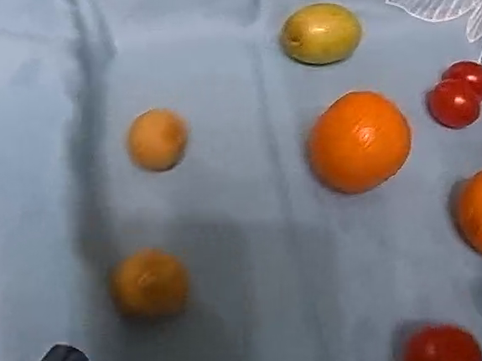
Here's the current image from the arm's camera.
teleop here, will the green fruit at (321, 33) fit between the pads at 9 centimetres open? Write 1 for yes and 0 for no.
1
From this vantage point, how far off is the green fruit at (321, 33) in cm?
26.9 centimetres
